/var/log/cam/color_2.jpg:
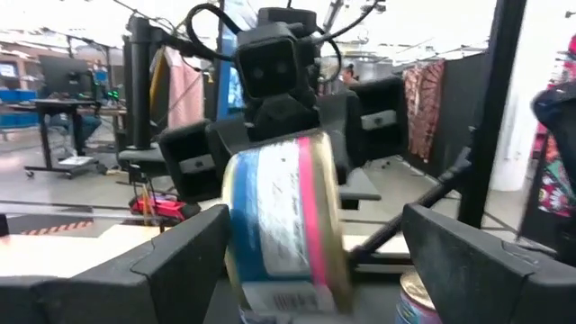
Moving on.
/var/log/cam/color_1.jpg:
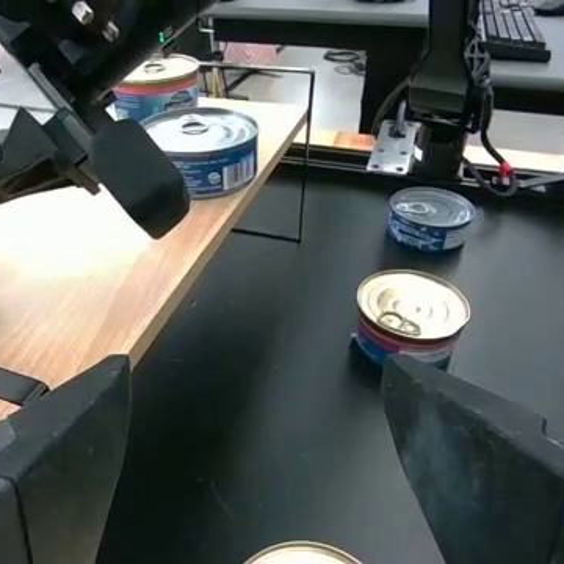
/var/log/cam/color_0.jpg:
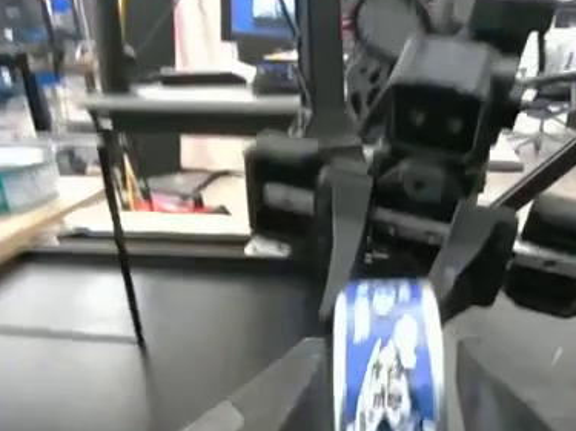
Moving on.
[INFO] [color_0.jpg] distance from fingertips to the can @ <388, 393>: 0.8 cm
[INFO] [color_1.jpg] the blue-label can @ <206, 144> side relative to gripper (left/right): left
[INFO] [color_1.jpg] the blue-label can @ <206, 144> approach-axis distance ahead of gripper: 23.9 cm
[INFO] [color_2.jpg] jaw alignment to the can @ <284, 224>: left: 1.2 cm and down: 0.1 cm
